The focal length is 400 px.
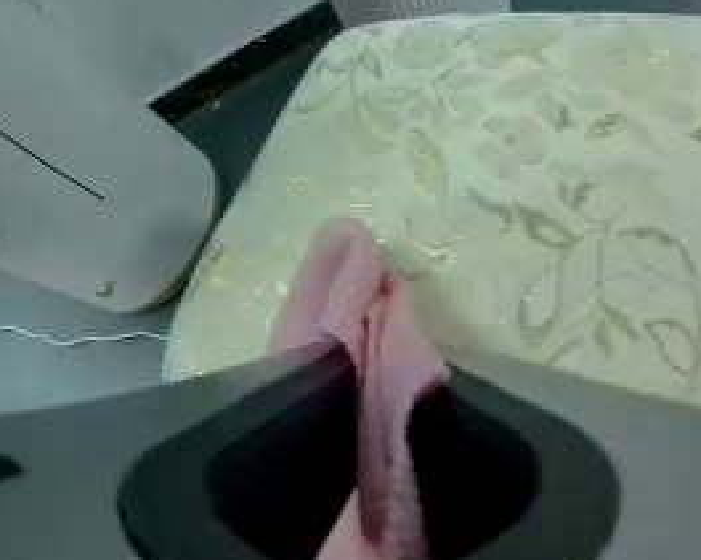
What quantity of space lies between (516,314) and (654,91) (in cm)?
10.8

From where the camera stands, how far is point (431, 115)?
0.548 feet

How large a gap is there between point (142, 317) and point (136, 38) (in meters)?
0.636

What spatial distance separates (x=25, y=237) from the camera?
527 mm

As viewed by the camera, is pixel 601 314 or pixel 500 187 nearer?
pixel 601 314

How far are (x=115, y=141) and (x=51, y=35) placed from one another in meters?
0.200

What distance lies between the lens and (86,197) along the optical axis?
0.552 m

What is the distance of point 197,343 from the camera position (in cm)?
19.2

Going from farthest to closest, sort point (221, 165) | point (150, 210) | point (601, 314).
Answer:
point (221, 165) > point (150, 210) > point (601, 314)

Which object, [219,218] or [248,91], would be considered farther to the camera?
[248,91]

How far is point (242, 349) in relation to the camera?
0.590ft

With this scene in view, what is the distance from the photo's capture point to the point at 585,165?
132 millimetres

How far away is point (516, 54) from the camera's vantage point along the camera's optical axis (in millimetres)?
157

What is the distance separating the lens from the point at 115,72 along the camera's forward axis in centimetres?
83.3

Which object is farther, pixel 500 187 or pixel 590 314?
pixel 500 187

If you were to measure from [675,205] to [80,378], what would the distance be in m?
1.037

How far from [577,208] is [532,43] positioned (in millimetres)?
90

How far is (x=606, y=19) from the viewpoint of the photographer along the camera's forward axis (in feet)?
0.466

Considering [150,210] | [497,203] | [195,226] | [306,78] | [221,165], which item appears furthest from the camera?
[221,165]

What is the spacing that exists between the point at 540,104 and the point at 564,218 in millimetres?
53

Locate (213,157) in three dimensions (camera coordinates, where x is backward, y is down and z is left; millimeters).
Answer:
(-900, -277, 332)

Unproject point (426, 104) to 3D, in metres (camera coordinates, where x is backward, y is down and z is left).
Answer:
(-0.170, -0.080, -0.036)

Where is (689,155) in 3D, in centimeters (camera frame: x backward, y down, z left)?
(-11.4, -3.7, -12.5)
